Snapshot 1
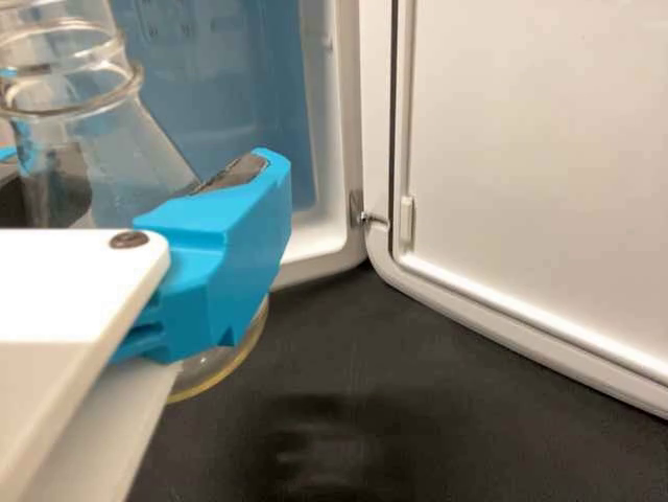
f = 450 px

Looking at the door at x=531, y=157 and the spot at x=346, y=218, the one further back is the spot at x=346, y=218.
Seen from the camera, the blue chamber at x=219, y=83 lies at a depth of 48 cm.
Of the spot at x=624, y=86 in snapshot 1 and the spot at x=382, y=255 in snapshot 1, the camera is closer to the spot at x=624, y=86 in snapshot 1.
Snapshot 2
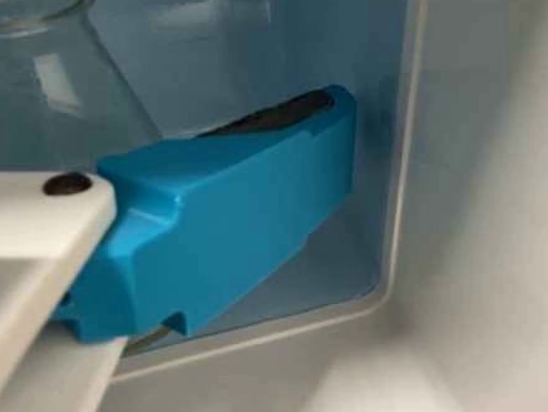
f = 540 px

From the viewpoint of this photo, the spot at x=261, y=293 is 21 cm away.
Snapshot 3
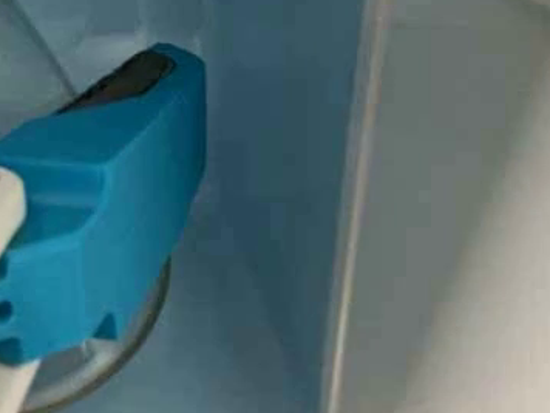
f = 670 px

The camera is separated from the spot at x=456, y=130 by 11 cm.
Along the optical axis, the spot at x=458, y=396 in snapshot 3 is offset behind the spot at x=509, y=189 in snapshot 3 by 3 cm.
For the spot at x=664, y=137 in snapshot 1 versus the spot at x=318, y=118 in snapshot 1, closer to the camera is the spot at x=664, y=137 in snapshot 1.
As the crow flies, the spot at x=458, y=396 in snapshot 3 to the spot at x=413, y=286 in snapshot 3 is 2 cm.
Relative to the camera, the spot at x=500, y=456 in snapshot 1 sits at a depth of 25 cm.
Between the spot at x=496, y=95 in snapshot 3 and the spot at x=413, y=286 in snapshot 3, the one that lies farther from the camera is the spot at x=413, y=286 in snapshot 3.
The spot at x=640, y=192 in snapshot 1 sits 22 cm from the camera.
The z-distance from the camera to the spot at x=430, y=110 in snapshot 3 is 12 cm.
